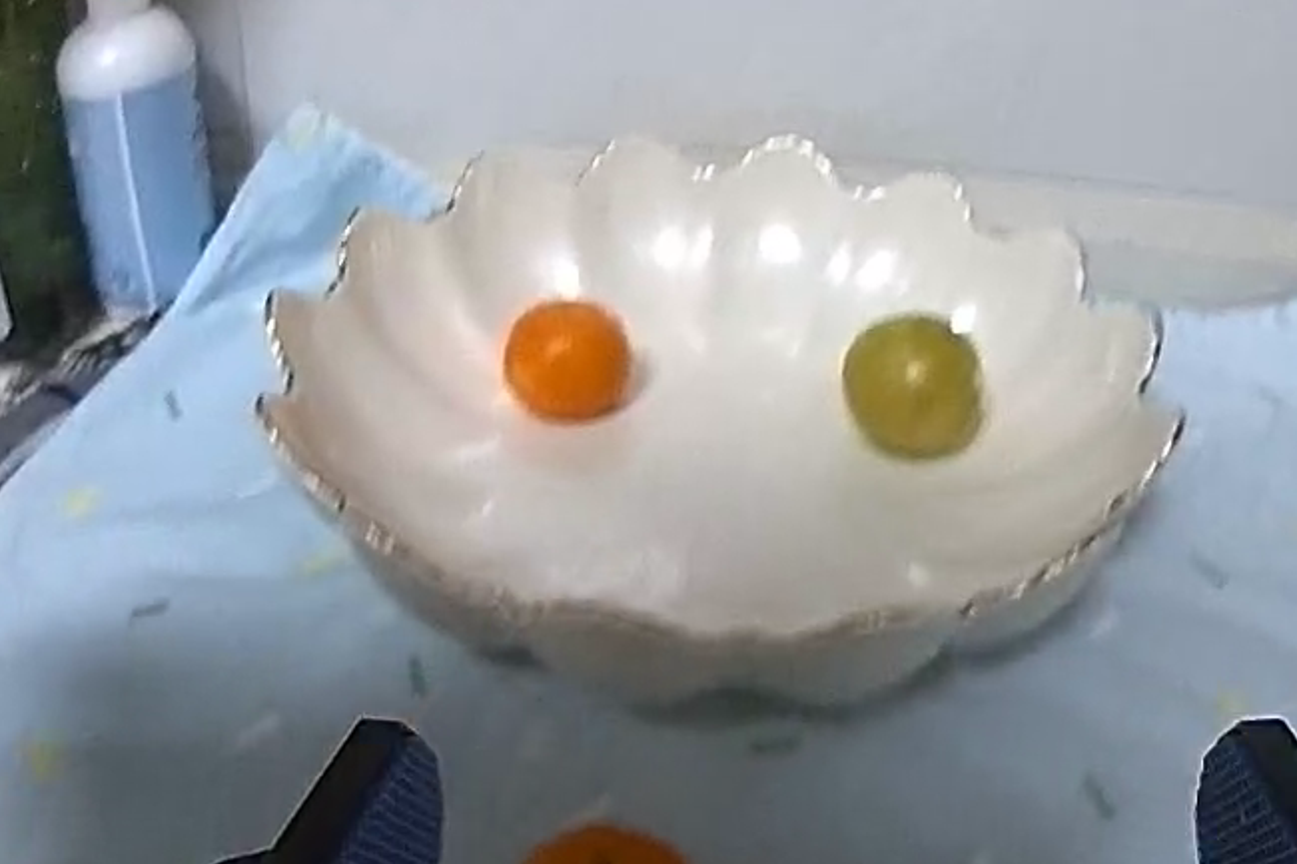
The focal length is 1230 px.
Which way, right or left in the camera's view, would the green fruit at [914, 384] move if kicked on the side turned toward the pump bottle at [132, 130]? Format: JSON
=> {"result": "right"}
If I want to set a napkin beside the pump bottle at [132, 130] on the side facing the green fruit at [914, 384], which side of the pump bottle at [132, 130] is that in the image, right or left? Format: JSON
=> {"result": "right"}
